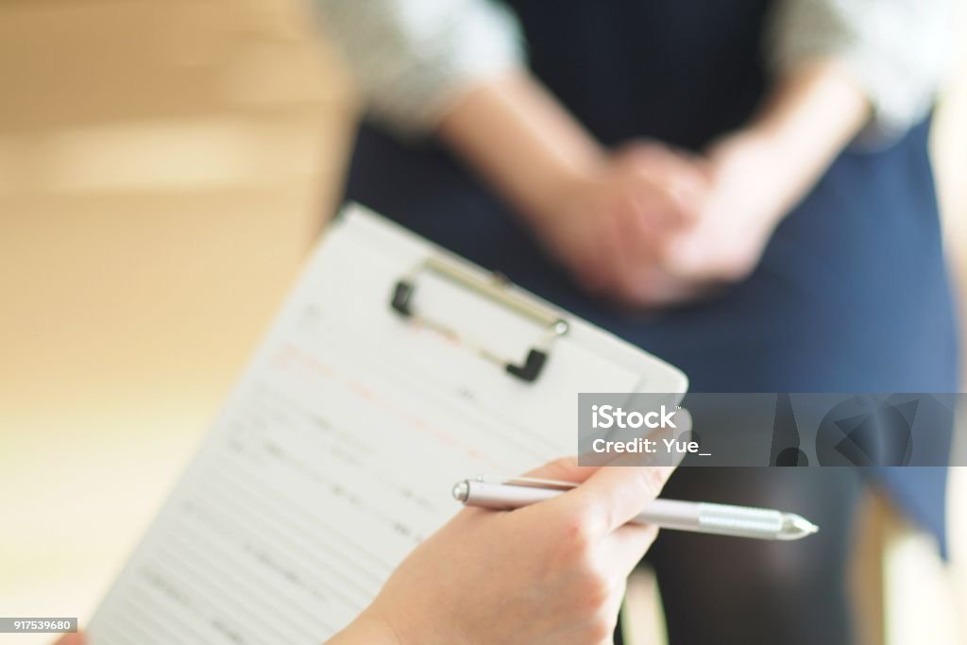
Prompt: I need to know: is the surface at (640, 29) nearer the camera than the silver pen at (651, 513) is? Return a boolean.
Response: False

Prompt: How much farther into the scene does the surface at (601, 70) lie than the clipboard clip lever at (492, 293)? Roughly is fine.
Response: 25 centimetres.

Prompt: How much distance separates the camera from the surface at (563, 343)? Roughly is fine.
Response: 58 centimetres.

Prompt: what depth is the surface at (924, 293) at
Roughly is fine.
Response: 78 centimetres.

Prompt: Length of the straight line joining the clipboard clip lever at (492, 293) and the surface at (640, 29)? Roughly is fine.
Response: 30 centimetres.

